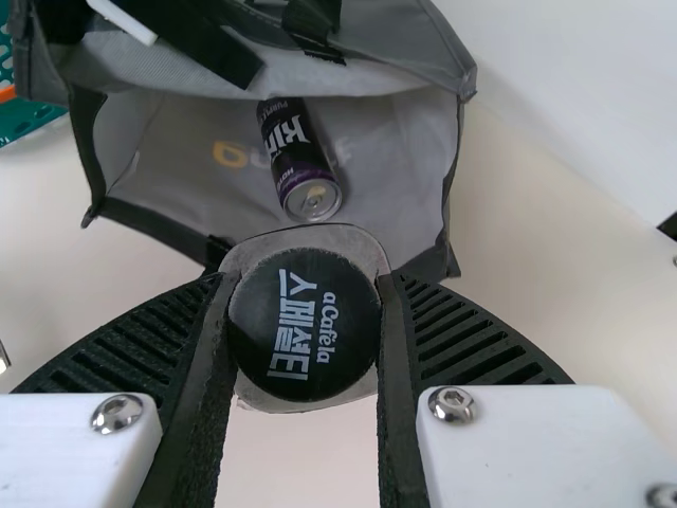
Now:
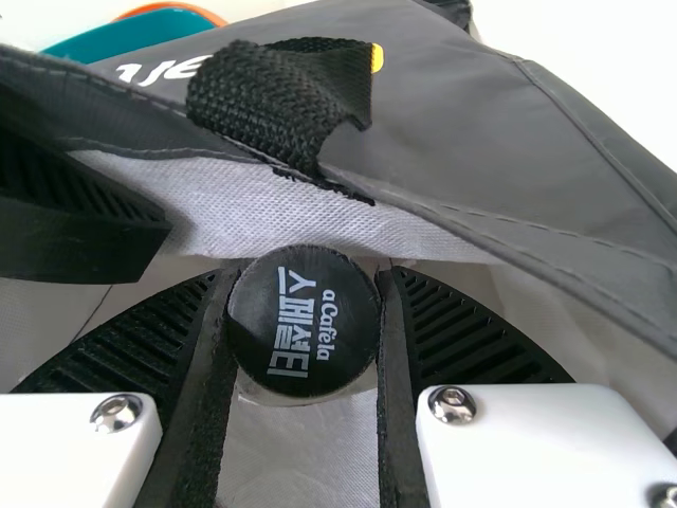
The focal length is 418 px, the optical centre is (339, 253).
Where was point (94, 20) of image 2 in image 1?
out of view
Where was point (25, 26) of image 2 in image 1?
out of view
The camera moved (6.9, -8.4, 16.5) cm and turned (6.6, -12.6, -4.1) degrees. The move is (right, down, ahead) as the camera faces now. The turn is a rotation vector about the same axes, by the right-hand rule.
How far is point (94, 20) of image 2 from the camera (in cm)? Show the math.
Same point in image 1: out of view, so can't triangulate
Depth ≈ 59.9 cm
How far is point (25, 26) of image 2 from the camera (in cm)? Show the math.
Same point in image 1: out of view, so can't triangulate
Depth ≈ 58.7 cm
